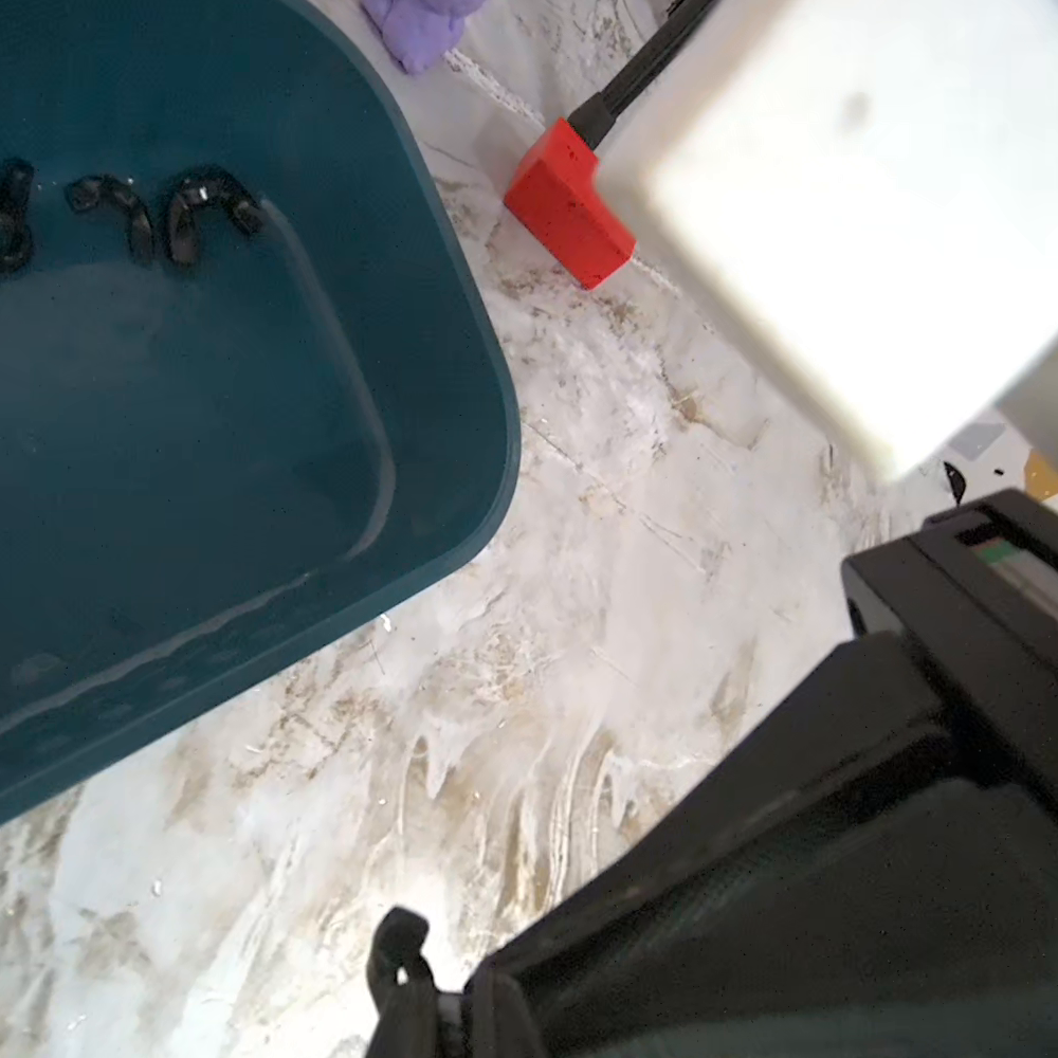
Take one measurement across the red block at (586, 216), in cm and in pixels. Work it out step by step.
Real size: about 5.9 cm
Edge pixels: (527, 155), (628, 259)
Apparent size = sqrt((628 - 527)^2 + (259 - 155)^2) = 145 px
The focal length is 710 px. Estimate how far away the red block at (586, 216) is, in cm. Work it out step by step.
Distance from the camera = focal length * real size / apparent size = 710 * 5.9 / 145 = 28.9 cm
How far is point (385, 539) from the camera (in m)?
0.248
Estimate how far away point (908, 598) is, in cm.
9.8
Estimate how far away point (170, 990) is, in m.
0.204
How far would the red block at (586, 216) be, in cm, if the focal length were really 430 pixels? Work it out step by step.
Distance from the camera = focal length * real size / apparent size = 430 * 5.9 / 145 = 17.5 cm
